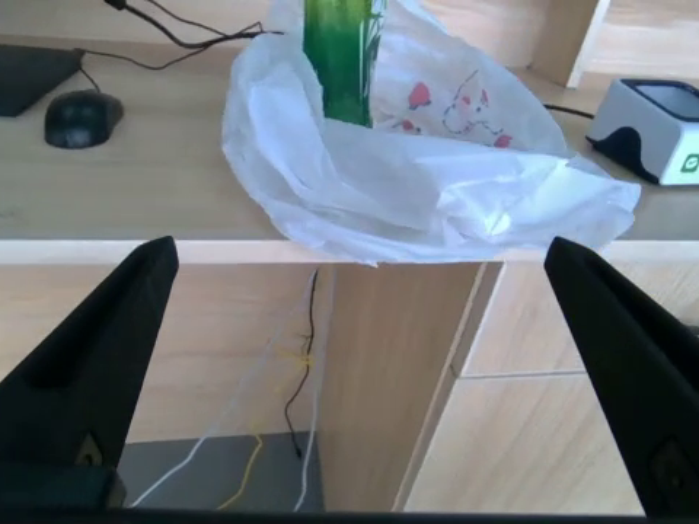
bottle (x, y)	(345, 58)
depth margin the surface at (523, 70) over the surface at (316, 34)	39.4 cm
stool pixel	not visible
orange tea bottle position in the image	no orange tea bottle visible
